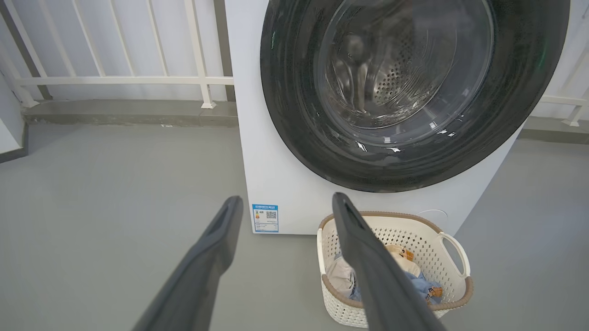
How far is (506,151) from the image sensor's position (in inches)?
18.68

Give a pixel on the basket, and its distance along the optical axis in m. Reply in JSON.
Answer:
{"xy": [413, 239], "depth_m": 0.559}

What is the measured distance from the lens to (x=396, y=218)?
553 mm

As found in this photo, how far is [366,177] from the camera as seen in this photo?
47.1 cm

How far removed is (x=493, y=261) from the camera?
1.937ft

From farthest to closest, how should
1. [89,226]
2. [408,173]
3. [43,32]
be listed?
[43,32] > [89,226] > [408,173]

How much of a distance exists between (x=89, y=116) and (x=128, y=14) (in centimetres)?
60.2

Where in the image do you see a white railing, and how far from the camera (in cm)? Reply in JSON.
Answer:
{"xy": [119, 81], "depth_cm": 119.9}

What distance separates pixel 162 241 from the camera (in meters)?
0.622

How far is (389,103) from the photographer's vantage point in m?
0.467

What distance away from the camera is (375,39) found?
0.401 meters

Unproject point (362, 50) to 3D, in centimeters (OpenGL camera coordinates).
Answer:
(12.6, 20.2, -41.3)

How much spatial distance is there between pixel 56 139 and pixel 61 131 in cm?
11.0

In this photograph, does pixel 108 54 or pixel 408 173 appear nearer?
pixel 408 173

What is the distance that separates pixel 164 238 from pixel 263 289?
32.0 cm

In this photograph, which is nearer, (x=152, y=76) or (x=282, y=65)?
(x=282, y=65)

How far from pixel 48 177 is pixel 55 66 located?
71.7cm

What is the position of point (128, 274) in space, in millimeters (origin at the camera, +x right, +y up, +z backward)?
(-399, -274, -541)

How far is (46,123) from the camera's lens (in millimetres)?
1251
